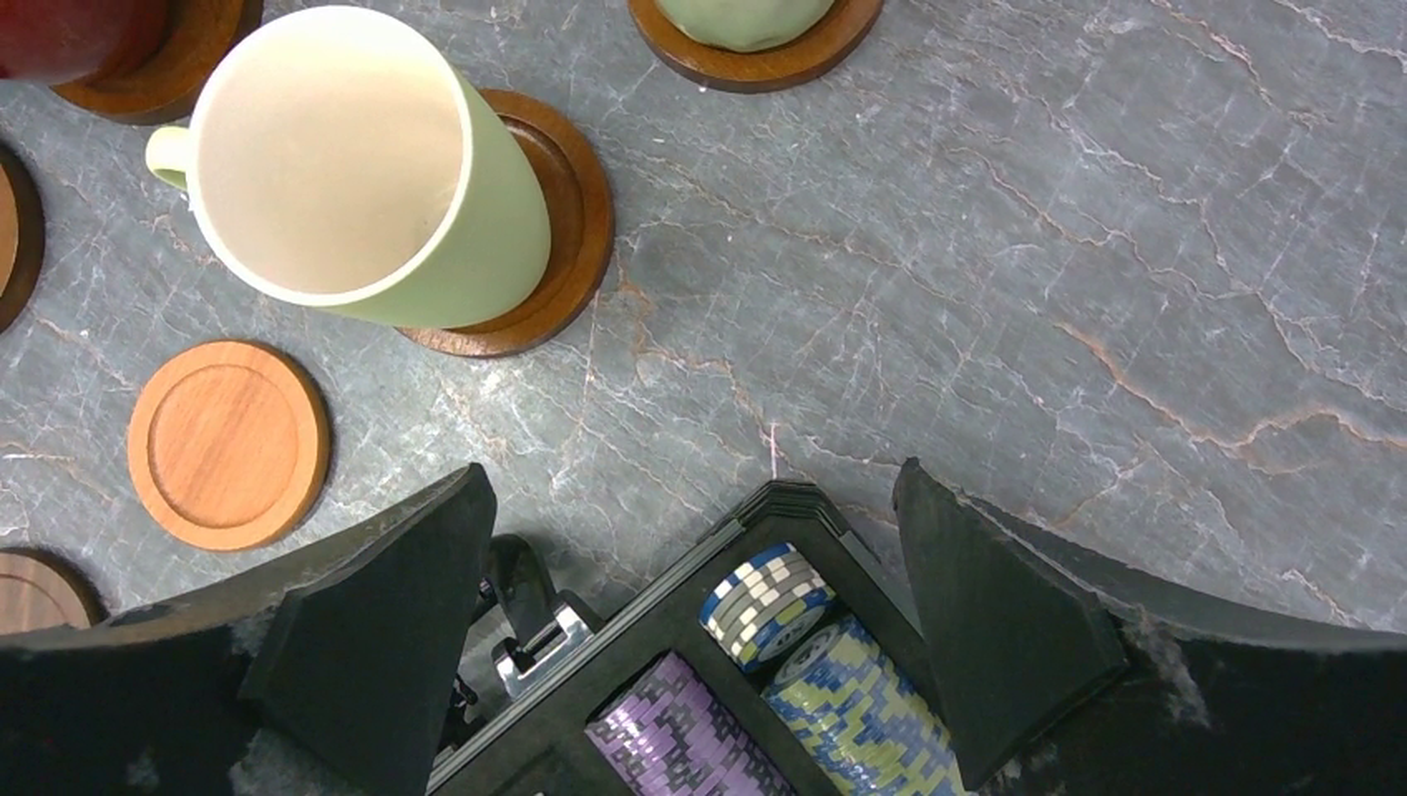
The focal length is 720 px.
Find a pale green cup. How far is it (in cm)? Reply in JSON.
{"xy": [349, 161], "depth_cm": 23.9}
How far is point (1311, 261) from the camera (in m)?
0.268
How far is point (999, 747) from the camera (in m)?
0.100
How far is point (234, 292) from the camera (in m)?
0.312
